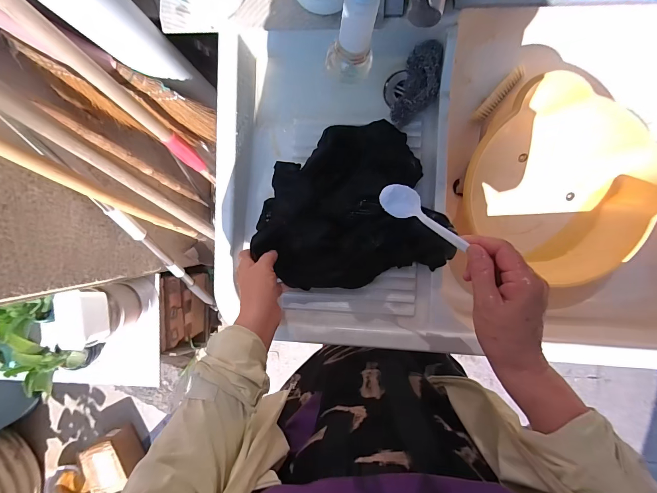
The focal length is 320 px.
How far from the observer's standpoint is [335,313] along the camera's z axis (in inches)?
19.81

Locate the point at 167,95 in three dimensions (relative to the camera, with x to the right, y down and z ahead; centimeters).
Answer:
(-26.5, -24.9, 52.5)

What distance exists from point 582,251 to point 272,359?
1.14 meters

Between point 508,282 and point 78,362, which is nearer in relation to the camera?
point 508,282

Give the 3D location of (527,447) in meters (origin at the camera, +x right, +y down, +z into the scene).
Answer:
(0.174, 0.175, 0.279)

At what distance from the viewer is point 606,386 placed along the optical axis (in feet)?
4.36

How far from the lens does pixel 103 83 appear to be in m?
0.47

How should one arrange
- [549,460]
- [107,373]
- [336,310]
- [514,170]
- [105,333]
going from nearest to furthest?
1. [549,460]
2. [336,310]
3. [514,170]
4. [105,333]
5. [107,373]

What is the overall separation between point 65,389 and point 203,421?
1.70m

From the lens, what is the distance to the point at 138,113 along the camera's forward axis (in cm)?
53.6

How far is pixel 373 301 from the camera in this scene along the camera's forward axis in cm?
49.9

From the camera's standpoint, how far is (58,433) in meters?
1.54

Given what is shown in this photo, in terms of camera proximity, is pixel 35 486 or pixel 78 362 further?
pixel 35 486

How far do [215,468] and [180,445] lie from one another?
39mm

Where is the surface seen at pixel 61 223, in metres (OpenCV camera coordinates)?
(-0.556, -0.047, 0.665)

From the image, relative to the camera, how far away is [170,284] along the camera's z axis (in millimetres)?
1073

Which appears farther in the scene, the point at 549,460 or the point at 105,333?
the point at 105,333

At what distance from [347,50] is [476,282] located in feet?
0.82

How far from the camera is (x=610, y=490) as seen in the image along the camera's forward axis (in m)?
0.24

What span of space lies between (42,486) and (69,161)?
185.3cm

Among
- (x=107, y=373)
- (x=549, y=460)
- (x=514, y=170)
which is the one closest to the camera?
(x=549, y=460)

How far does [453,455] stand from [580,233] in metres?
0.50

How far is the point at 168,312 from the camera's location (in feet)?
3.54
